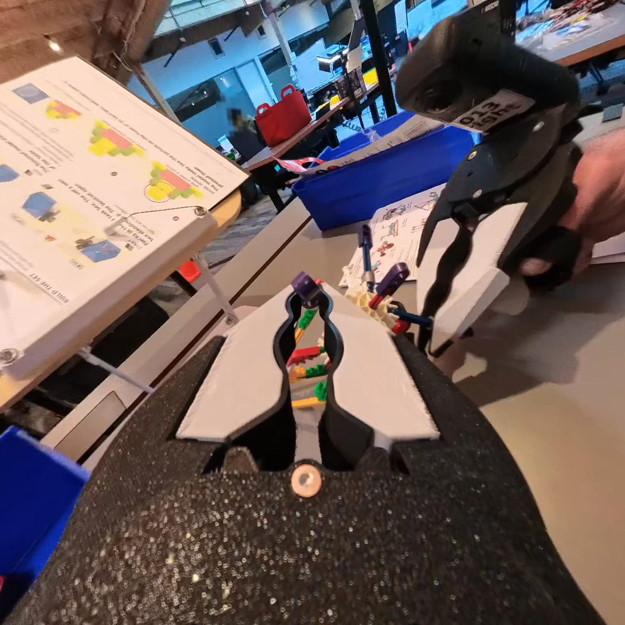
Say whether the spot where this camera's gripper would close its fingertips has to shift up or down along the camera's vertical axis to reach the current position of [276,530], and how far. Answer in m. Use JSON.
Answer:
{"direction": "down", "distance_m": 0.053}

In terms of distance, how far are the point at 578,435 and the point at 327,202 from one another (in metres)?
0.445

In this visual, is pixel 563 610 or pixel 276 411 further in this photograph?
pixel 276 411

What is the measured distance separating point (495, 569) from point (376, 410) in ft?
0.110

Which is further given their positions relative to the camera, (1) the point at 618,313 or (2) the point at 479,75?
(1) the point at 618,313

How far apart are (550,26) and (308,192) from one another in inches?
65.60

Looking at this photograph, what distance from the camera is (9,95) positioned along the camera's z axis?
0.297 meters

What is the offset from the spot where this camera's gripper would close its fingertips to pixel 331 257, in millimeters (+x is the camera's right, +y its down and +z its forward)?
(32, -78, 297)

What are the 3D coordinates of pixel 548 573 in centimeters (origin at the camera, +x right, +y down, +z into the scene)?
(3.9, 4.3, 4.3)

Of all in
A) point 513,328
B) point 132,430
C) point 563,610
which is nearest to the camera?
point 563,610

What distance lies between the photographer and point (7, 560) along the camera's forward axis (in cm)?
27.5

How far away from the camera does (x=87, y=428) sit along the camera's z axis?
0.413 meters

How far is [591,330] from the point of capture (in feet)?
0.645

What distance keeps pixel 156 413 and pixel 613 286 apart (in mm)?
321

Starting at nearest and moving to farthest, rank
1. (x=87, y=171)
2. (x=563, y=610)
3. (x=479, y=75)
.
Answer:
(x=563, y=610), (x=479, y=75), (x=87, y=171)

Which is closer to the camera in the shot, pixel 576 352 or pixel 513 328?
pixel 576 352

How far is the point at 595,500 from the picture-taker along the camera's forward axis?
5.53 inches

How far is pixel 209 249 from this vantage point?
12.866 ft

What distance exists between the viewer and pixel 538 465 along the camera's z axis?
0.160m

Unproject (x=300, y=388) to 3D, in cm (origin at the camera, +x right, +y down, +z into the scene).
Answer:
(-1.2, 8.1, 28.1)

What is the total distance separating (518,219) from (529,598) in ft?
0.553

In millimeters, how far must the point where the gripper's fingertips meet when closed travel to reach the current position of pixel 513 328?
189

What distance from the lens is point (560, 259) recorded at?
0.149 m

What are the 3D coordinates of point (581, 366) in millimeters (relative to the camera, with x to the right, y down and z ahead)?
(189, 38, 184)

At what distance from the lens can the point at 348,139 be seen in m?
0.573

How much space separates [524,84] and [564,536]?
245 millimetres

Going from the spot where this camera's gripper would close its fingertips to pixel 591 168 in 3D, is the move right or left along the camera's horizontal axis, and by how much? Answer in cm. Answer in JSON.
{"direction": "right", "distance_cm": 16.2}
